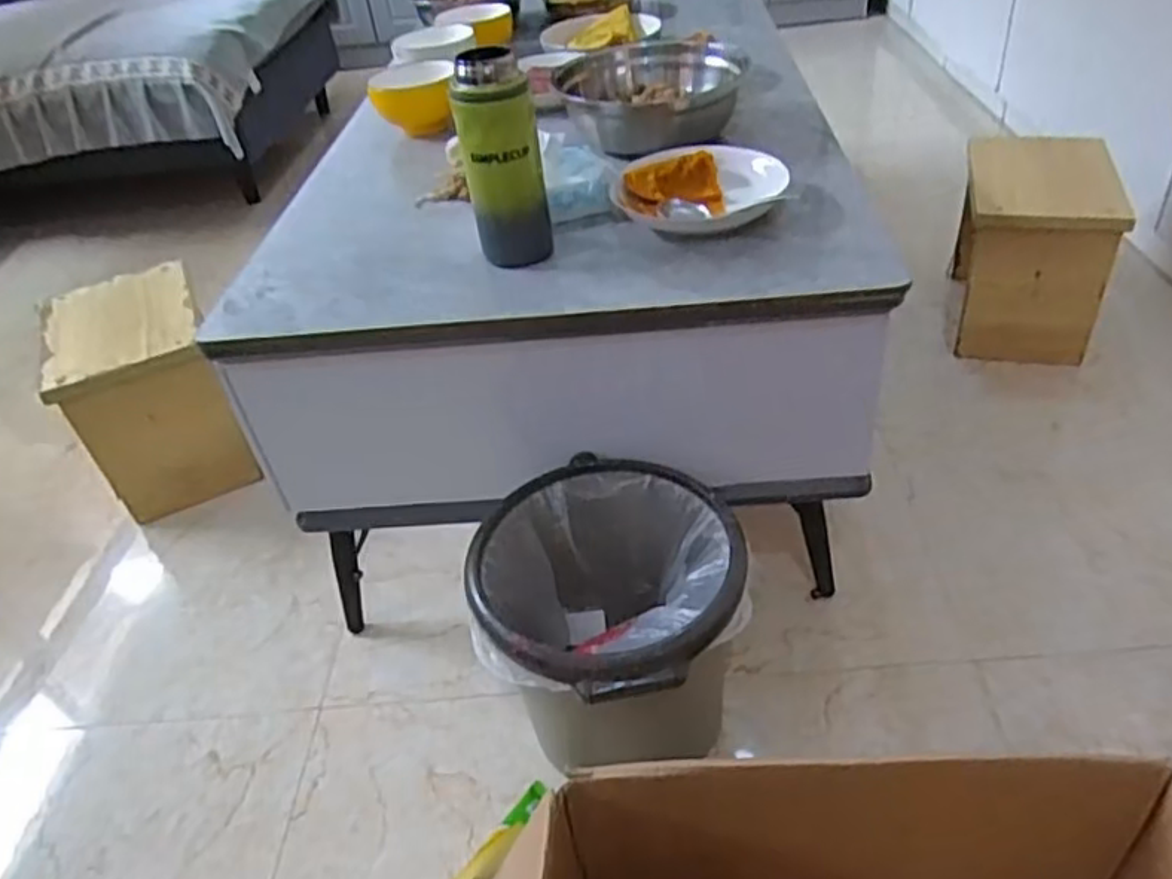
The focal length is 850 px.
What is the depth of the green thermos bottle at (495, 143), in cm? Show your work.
Edges: (481, 46), (522, 267)
Physical span ≈ 22.4 cm
Span in the image = sqrt((522 - 481)^2 + (267 - 46)^2) = 225 px
Depth = focal length * physical span / span in the image = 850 * 22.4 / 225 = 84.6 cm
